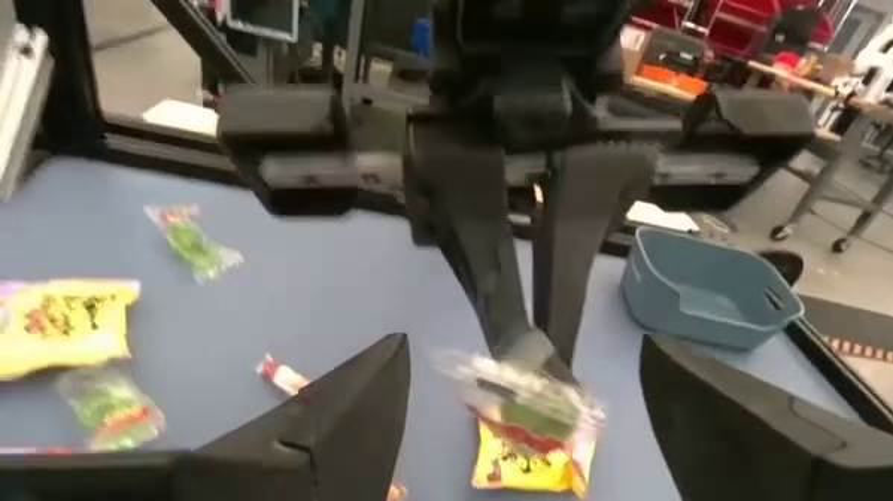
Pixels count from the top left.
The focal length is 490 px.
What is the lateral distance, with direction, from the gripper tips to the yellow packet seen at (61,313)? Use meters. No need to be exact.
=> Left by 0.25 meters
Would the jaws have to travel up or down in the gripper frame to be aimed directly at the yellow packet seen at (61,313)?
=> Down
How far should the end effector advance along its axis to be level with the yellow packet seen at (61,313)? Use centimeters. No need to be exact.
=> 15 centimeters
